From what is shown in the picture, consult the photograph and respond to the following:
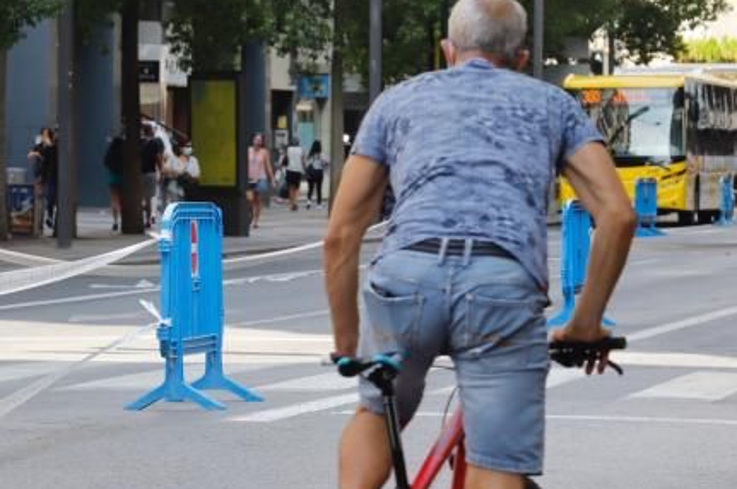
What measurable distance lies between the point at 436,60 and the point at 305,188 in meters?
18.2

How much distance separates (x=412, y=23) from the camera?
186 ft

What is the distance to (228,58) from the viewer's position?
4735 cm

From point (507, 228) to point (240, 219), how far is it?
3801cm

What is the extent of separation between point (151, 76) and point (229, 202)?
24.1 metres

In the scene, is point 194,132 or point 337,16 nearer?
point 194,132

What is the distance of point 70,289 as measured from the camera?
30149mm

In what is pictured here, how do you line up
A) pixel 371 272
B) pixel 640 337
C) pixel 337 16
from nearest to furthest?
1. pixel 371 272
2. pixel 640 337
3. pixel 337 16

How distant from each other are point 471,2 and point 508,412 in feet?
2.97

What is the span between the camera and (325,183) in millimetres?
75936

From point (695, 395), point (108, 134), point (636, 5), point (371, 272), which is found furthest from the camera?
point (636, 5)

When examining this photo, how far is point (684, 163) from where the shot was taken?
184 ft

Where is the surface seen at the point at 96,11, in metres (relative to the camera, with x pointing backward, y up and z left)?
(-41.50, 3.34, 3.88)

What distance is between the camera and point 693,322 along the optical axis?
24.3 meters

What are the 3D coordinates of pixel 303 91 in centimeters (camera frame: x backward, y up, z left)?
(-7796, 409, 174)

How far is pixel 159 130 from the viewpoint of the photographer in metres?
48.8

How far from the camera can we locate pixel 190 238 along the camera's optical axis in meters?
15.7

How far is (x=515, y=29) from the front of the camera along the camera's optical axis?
602 centimetres

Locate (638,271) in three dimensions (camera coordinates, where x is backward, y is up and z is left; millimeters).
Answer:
(-34497, -314, -3175)

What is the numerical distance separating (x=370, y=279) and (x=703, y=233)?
147 feet

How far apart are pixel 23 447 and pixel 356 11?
138ft

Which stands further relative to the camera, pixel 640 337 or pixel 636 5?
pixel 636 5
